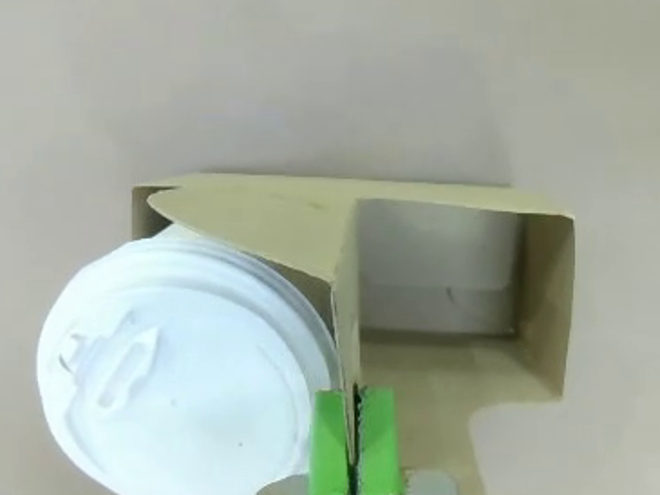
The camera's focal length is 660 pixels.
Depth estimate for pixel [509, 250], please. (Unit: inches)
14.2 inches
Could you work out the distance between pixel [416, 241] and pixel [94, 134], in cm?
18.8 centimeters
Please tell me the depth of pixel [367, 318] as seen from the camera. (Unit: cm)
36.5 centimeters
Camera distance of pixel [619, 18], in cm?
33.7 centimeters
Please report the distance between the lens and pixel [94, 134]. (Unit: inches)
13.6 inches
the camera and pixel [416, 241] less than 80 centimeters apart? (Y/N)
Y
